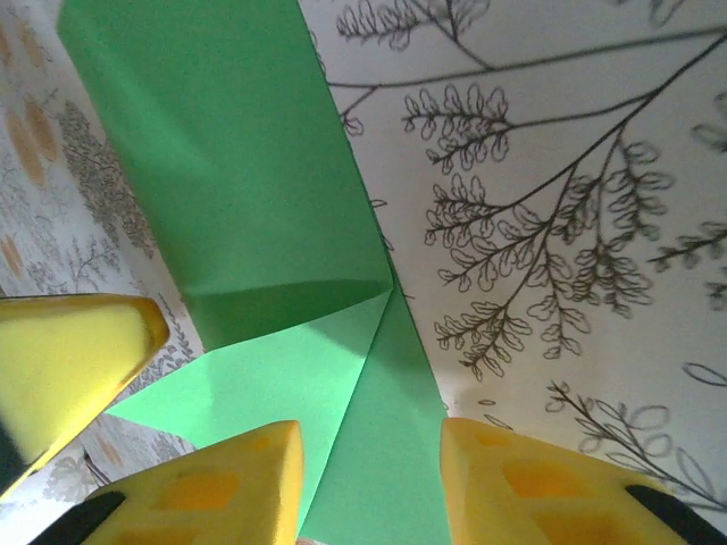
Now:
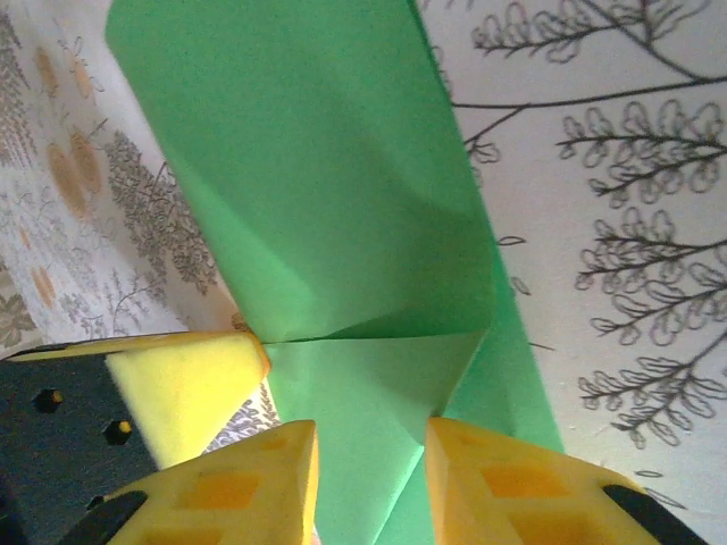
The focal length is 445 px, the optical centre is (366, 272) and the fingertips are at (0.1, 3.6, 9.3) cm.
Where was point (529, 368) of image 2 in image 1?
[407, 317]
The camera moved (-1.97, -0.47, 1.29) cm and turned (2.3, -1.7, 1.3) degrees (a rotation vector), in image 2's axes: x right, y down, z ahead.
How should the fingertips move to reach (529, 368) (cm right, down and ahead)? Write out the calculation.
In image 1: (407, 317)
Lens distortion: small
Corrected for the turn = (407, 317) rotated by (-2.3, 1.7, -1.3) degrees = (422, 334)
Disparity in x = 422 − 529 = -107 px
Pixels from centre = 422 − 366 = 56 px
Depth = (focal length × move right − pixels from centre × move ahead) / disparity = (445 × (-1.97) − 56 × 1.29) / (-107) = (-876.65 − 72.24) / (-107) = -948.89 / (-107) = 8.9 cm
Right of the camera = (x − centre x) × depth / focal length = (529 − 366) × 8.9 / 445 = 3.3 cm
Down from the camera = (y − centre y) × depth / focal length = (368 − 272) × 8.9 / 445 = 1.9 cm
Offset = (right, down, depth) − fingertips = (3.3, 1.9, 8.9) − (0.1, 3.6, 9.3) = (3.2, -1.7, -0.4) cm
Between the fingers? maybe
